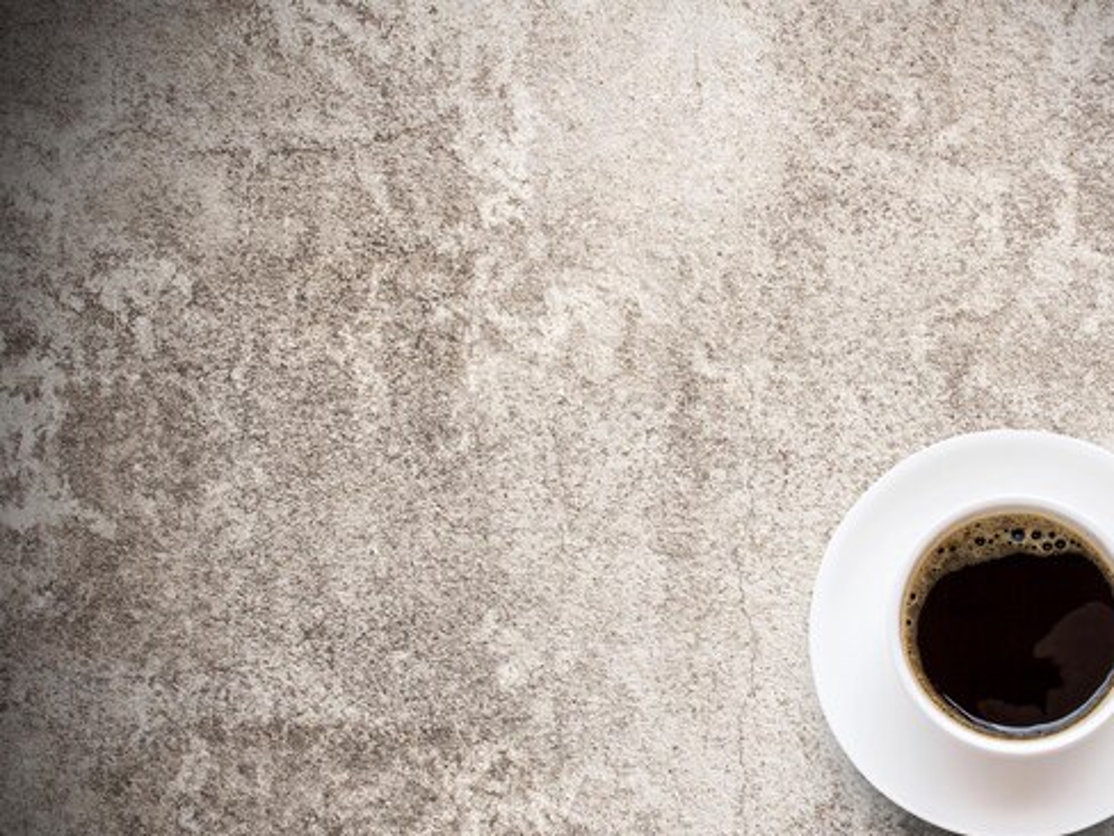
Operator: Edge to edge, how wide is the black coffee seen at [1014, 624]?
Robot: Something like 8.1 cm.
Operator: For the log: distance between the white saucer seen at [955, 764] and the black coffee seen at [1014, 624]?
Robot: Roughly 5.8 cm.
